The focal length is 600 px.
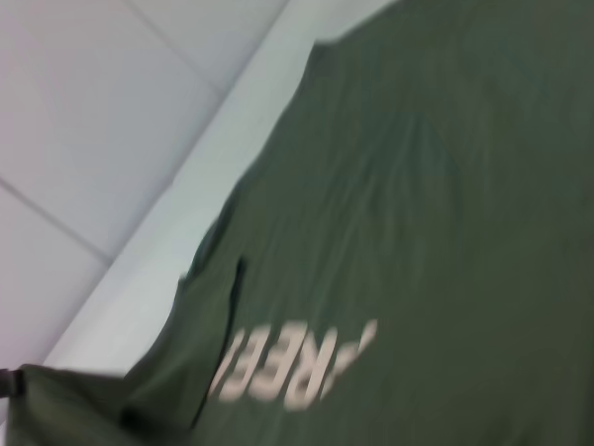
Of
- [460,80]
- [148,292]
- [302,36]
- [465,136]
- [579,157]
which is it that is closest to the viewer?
[579,157]

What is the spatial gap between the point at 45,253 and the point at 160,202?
0.196 m

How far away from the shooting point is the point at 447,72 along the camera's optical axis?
536 mm

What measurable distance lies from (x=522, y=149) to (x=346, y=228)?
15.4cm

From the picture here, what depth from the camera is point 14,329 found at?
906 mm

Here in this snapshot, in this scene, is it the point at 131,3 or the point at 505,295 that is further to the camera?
the point at 131,3

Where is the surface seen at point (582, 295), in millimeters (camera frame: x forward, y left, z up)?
(283, -134, -34)

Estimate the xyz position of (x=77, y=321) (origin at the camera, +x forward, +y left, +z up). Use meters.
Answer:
(0.928, 0.335, -0.151)

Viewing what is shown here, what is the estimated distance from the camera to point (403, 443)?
11.93 inches

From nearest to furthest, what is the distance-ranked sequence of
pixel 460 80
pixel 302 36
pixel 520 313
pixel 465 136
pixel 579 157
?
pixel 520 313, pixel 579 157, pixel 465 136, pixel 460 80, pixel 302 36

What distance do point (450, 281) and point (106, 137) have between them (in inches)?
31.65

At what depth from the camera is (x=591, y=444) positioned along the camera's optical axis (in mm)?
242

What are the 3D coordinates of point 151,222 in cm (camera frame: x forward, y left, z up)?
(97.9, 23.5, 0.1)

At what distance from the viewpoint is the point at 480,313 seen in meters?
0.319

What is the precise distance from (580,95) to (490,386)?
20.1 cm

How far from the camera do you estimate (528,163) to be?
0.370 metres

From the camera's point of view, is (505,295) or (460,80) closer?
(505,295)

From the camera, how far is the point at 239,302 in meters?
0.537

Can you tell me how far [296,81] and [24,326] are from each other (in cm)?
54.7

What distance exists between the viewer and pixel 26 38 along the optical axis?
951 millimetres

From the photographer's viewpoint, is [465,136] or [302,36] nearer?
[465,136]

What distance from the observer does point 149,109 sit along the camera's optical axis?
3.523ft

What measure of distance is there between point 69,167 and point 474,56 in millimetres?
694
